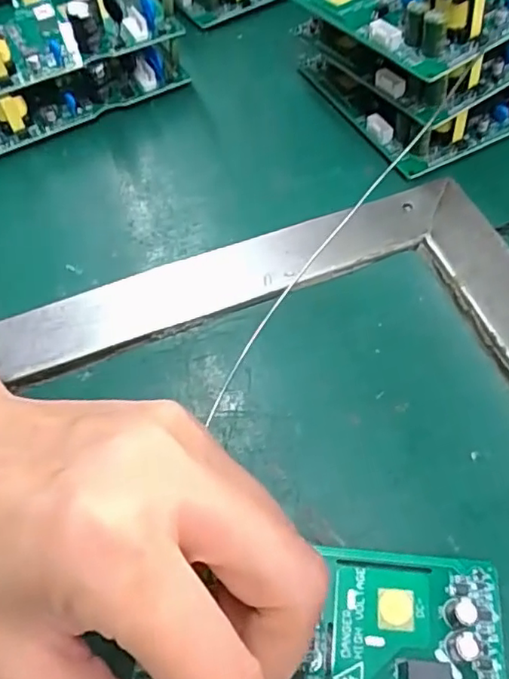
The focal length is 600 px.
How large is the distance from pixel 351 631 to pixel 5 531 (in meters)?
0.12

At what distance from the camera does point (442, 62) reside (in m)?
0.26

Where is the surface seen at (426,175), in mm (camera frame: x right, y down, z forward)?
(85, -81, 291)

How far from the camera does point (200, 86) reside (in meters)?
0.34

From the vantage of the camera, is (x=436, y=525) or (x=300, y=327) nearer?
(x=436, y=525)

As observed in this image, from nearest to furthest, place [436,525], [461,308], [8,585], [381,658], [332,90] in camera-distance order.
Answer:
1. [8,585]
2. [381,658]
3. [436,525]
4. [461,308]
5. [332,90]

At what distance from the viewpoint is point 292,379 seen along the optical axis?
244 mm

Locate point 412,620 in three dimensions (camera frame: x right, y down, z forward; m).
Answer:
(0.051, 0.089, 0.193)

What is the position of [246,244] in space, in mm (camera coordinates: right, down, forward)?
(-3, -44, 274)

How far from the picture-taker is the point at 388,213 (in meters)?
0.28

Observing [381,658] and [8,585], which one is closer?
[8,585]

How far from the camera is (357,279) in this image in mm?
265

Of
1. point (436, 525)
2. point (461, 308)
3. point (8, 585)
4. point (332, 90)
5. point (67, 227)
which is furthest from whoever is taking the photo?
point (332, 90)

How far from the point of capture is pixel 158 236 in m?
0.29

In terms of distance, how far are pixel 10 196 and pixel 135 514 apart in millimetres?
236

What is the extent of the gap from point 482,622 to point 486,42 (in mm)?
232

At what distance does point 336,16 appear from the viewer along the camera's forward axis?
0.925ft

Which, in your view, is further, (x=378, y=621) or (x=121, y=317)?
(x=121, y=317)

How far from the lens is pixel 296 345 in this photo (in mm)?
252

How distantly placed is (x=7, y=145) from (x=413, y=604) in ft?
0.94

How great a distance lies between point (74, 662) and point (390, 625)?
0.324 feet

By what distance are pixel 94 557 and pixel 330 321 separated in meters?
0.16

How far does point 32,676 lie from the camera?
14.1cm
